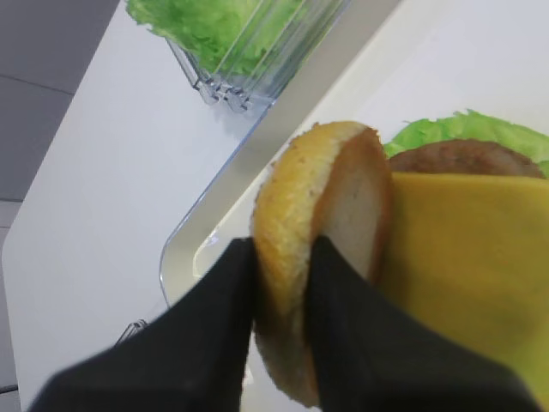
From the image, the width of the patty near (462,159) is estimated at 1.4 cm.
